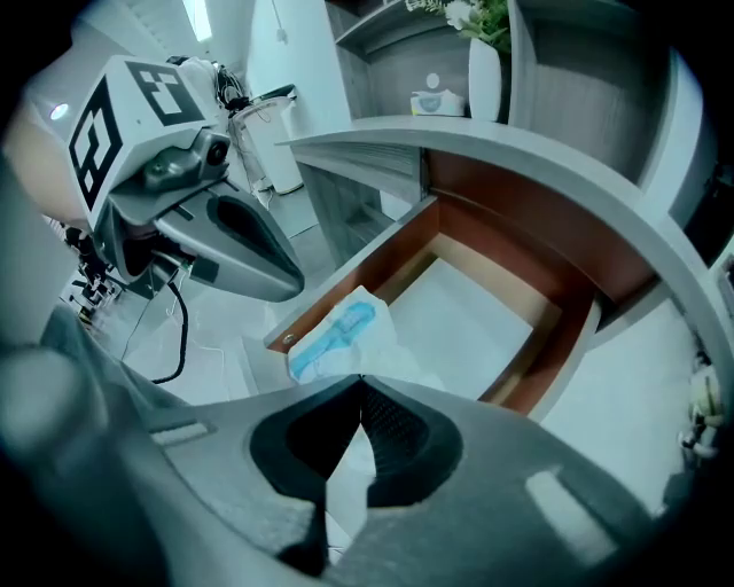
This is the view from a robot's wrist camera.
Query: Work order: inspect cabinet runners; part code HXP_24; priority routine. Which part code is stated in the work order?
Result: HXP_24
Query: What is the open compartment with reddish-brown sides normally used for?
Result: Storing items
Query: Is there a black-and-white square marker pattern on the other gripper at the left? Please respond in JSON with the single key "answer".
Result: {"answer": "yes"}
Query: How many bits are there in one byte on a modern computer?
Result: Eight bits
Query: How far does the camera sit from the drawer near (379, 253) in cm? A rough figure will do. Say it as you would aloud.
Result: sixteen centimetres
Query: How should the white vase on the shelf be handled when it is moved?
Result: Hold it upright with a gentle but secure grip so that it does not tip over or break.
